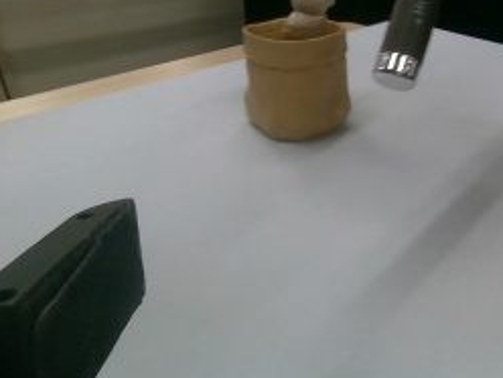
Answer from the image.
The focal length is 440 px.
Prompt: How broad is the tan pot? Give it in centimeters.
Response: 7.3

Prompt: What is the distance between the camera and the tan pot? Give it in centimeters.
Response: 31.6

